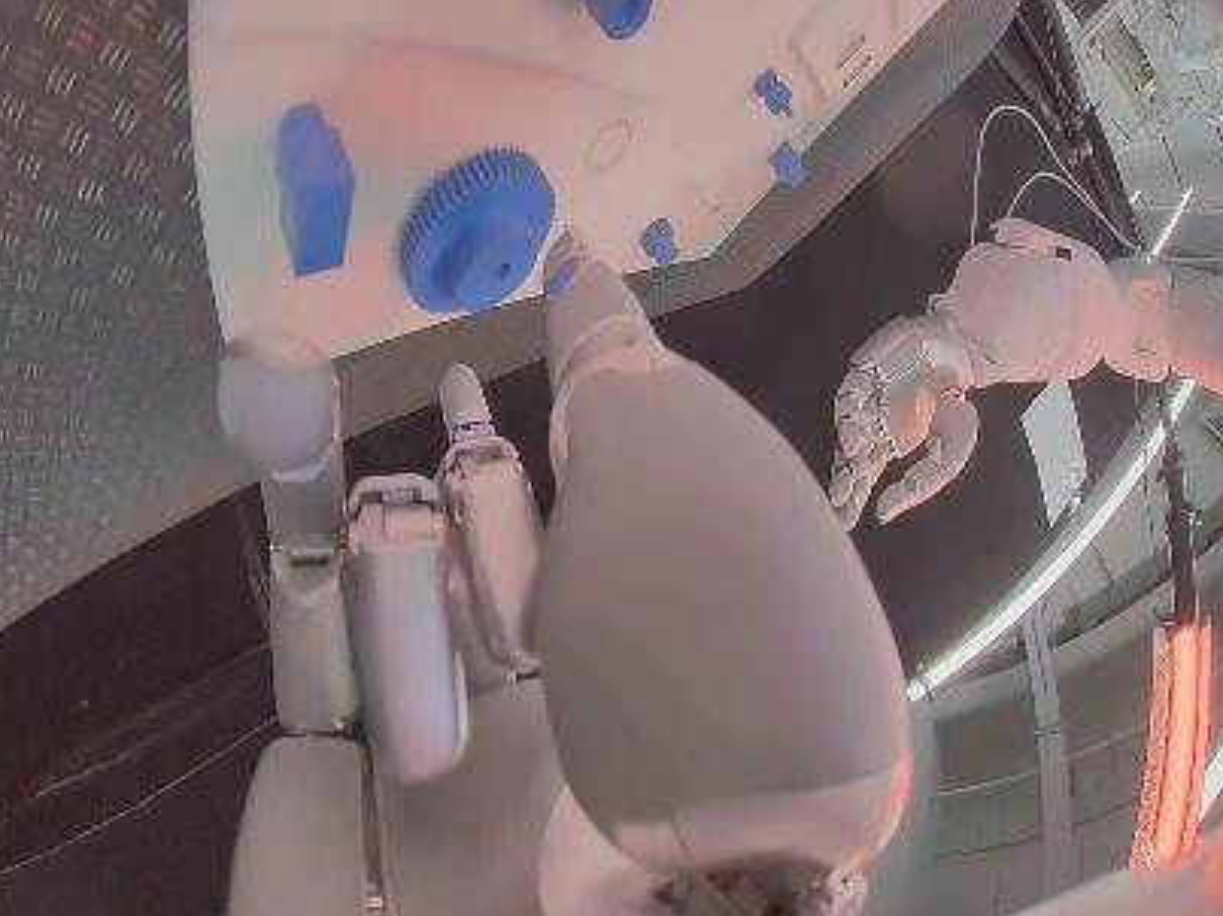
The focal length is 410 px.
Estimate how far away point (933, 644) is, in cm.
85.6
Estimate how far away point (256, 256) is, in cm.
8.9
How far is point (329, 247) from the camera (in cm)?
7.4
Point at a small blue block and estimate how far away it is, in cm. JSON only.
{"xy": [314, 189], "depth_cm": 6.1}
